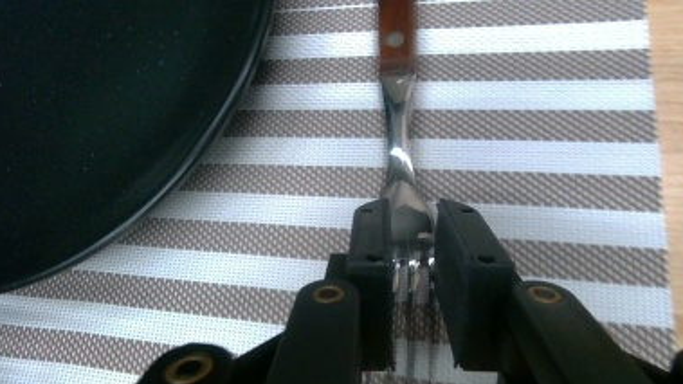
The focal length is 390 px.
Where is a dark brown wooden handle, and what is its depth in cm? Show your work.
Position in the image: (402, 27)
Edges: (379, 36), (413, 36)
Span in pixels = 413 - 379 = 34 px
Physical span ~ 1.2 cm
Depth = focal length * physical span / span in pixels = 390 * 1.2 / 34 = 13.8 cm
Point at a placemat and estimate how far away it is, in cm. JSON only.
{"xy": [536, 130], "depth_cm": 13.1}
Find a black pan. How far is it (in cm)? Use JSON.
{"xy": [121, 73], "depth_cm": 16.0}
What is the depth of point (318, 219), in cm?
13.8
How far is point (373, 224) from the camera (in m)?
0.090
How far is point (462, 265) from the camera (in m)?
0.077
